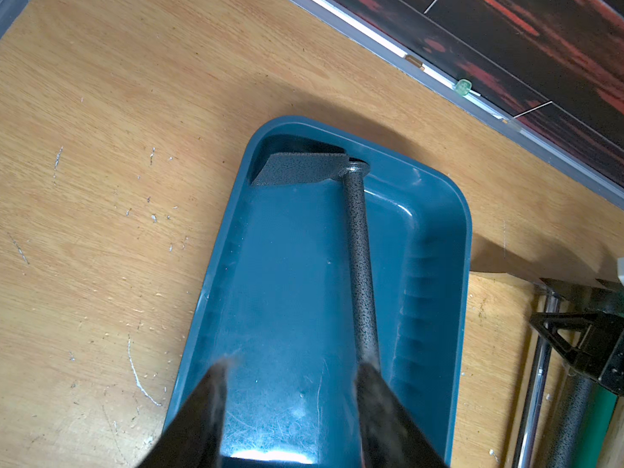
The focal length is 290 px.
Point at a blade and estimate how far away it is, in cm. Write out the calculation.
Position in the image: (302, 169)
Endpoints: (260, 169), (349, 167)
Apparent size = √((349 - 260)² + (169 - 167)²) = 89 px
Real size ≈ 9.6 cm
Distance from the camera = focal length × real size / apparent size = 290 × 9.6 / 89 = 31.3 cm
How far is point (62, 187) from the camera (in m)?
0.279
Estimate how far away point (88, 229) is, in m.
0.279
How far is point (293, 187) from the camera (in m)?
0.331
